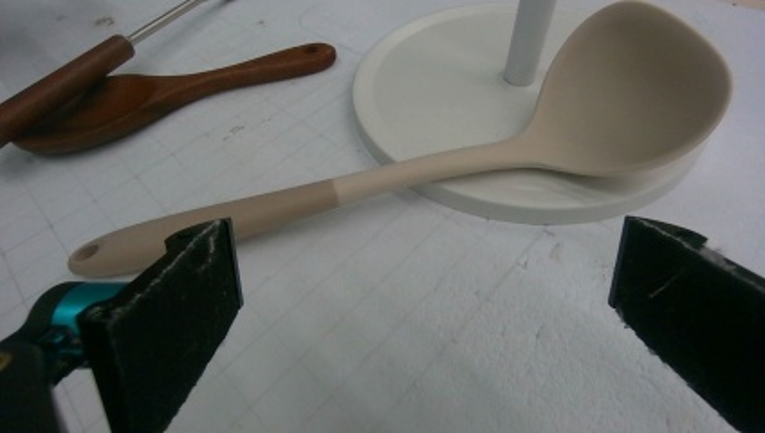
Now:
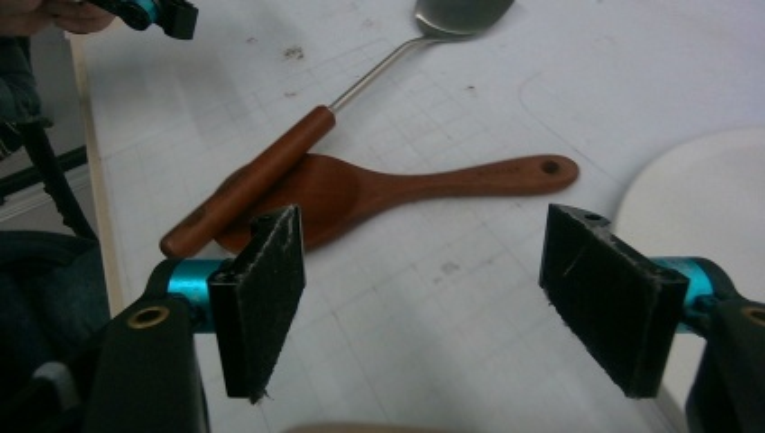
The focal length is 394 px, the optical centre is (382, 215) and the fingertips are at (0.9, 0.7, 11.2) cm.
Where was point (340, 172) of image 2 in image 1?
[138, 83]
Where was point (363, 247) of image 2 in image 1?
[164, 132]
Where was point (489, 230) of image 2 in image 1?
[269, 101]
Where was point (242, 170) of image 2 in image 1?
[37, 82]
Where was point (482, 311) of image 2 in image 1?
[261, 148]
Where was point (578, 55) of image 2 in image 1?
out of view
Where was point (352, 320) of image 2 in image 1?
[152, 177]
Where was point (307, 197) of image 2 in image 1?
[112, 107]
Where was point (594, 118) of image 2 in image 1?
[354, 25]
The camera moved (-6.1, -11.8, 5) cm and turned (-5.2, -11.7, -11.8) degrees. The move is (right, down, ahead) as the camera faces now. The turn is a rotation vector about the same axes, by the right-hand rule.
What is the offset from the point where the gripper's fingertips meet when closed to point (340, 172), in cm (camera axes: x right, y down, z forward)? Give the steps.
Same point in image 1: (138, 83)
Lens distortion: small
With the camera's turn undone = (138, 83) rotated by (5.2, 11.7, 11.8) degrees = (263, 19)
Disparity in y = 19 - 172 = -153 px
Pixels from centre = 19 - 215 = -196 px
Depth = (focal length · move down - pixels from centre · move ahead) / disparity = (394 · (-11.8) - (-196) · 5) / (-153) = (-4649.2 - (-980)) / (-153) = -3669.2 / (-153) = 24.0 cm
Right of the camera = (x - centre x) · depth / focal length = (340 - 382) · 24.0 / 394 = -2.6 cm
Down from the camera = (y - centre y) · depth / focal length = (172 - 215) · 24.0 / 394 = -2.6 cm
Offset = (right, down, depth) - fingertips = (-2.6, -2.6, 24.0) - (0.9, 0.7, 11.2) = (-3.5, -3.3, 12.8) cm
Would closing now pinch that exact spot? no
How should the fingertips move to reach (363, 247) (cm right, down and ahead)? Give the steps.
Same point in image 1: (164, 132)
Lens distortion: small
With the camera's turn undone = (164, 132) rotated by (5.2, 11.7, 11.8) degrees = (278, 69)
Disparity in y = 69 - 247 = -178 px
Pixels from centre = 69 - 215 = -146 px
Depth = (focal length · move down - pixels from centre · move ahead) / disparity = (394 · (-11.8) - (-146) · 5) / (-178) = (-4649.2 - (-730)) / (-178) = -3919.2 / (-178) = 22.0 cm
Right of the camera = (x - centre x) · depth / focal length = (363 - 382) · 22.0 / 394 = -1.1 cm
Down from the camera = (y - centre y) · depth / focal length = (247 - 215) · 22.0 / 394 = 1.8 cm
Offset = (right, down, depth) - fingertips = (-1.1, 1.8, 22.0) - (0.9, 0.7, 11.2) = (-2.0, 1.1, 10.8) cm
Would closing now pinch that exact spot? no
